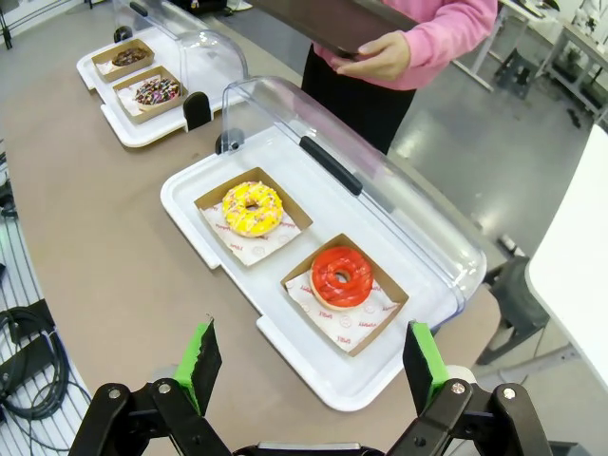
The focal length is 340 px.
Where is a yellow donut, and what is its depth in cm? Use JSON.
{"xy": [252, 206], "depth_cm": 54.7}
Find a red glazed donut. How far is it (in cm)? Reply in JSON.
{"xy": [336, 261], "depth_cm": 48.8}
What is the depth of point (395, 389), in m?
0.439
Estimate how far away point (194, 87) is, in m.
0.572
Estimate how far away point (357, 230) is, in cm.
56.1
